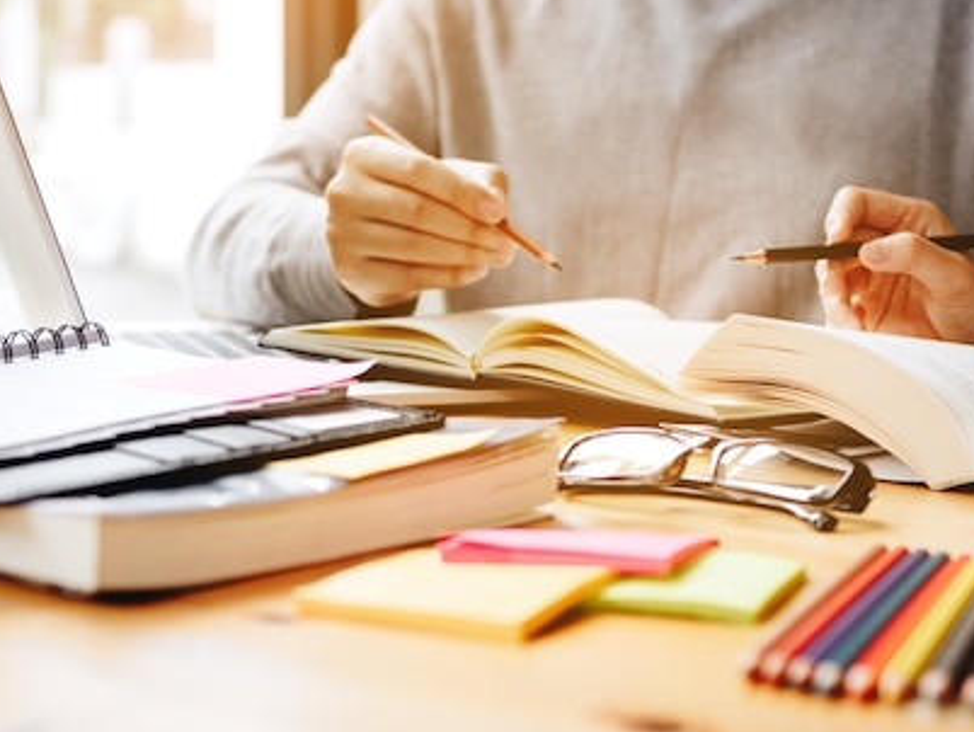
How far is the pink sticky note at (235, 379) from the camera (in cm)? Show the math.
Opposite edges: (130, 384), (371, 364)
Actual span ~ 11.8 cm
Apparent span = sqrt((371 - 130)**2 + (384 - 364)**2) = 242 px
Focal length ~ 1430 px
Depth = focal length * actual span / apparent span = 1430 * 11.8 / 242 = 69.7 cm
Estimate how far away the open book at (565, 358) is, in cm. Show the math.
Opposite edges: (274, 328), (799, 411)
Actual span ~ 33.2 cm
Apparent span = sqrt((799 - 274)**2 + (411 - 328)**2) = 532 px
Depth = focal length * actual span / apparent span = 1430 * 33.2 / 532 = 89.2 cm
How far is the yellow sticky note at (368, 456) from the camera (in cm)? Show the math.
Opposite edges: (292, 471), (492, 430)
Actual span ~ 8.7 cm
Apparent span = sqrt((492 - 292)**2 + (471 - 430)**2) = 204 px
Depth = focal length * actual span / apparent span = 1430 * 8.7 / 204 = 61.0 cm
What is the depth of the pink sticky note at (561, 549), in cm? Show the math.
Opposite edges: (442, 540), (697, 558)
Actual span ~ 9.9 cm
Apparent span = sqrt((697 - 442)**2 + (558 - 540)**2) = 256 px
Depth = focal length * actual span / apparent span = 1430 * 9.9 / 256 = 55.3 cm
